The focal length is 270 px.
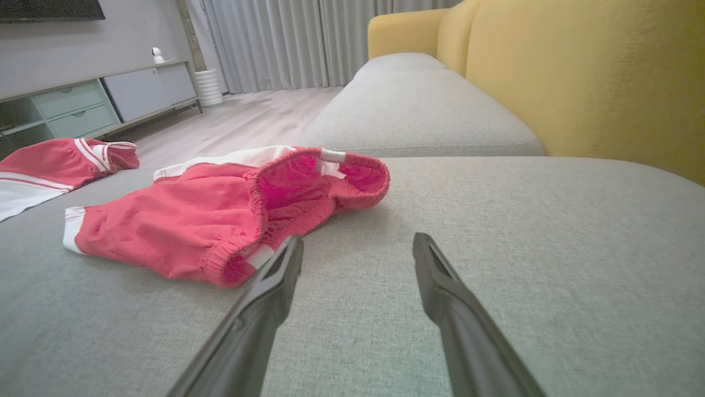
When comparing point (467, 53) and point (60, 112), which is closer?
point (467, 53)

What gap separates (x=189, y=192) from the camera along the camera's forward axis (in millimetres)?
258

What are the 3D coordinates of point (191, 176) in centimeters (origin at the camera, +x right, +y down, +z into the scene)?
(-17.1, -4.6, 28.4)

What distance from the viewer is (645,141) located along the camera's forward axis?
419 millimetres

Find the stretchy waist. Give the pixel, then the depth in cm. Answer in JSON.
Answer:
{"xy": [308, 188], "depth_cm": 24.4}

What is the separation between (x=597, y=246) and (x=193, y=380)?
0.276 metres

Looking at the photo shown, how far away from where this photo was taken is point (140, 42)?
2392 mm

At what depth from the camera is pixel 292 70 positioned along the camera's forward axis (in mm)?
3473

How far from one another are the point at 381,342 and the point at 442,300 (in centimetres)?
9.7

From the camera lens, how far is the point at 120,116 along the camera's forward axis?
1.933 m

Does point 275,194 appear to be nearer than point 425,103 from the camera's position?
Yes

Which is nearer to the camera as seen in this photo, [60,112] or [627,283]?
[627,283]

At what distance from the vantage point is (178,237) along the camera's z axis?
0.197 m

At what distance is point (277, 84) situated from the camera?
360.2 cm

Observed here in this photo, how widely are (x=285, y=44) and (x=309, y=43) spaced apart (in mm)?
313

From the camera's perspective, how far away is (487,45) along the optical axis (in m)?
1.000

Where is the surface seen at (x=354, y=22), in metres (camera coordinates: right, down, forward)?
(0.024, -2.287, 3.087)

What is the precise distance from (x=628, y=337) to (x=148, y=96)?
9.570 ft
